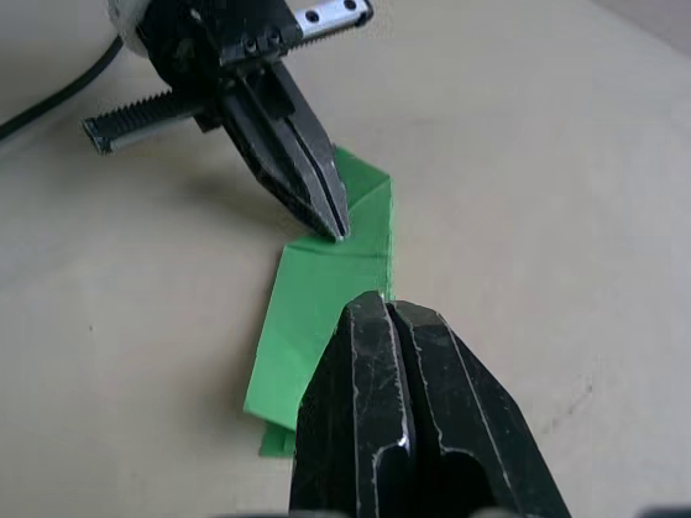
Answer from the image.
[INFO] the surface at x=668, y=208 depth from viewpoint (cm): 19.9
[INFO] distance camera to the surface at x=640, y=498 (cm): 13.9
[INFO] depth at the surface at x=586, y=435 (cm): 15.1
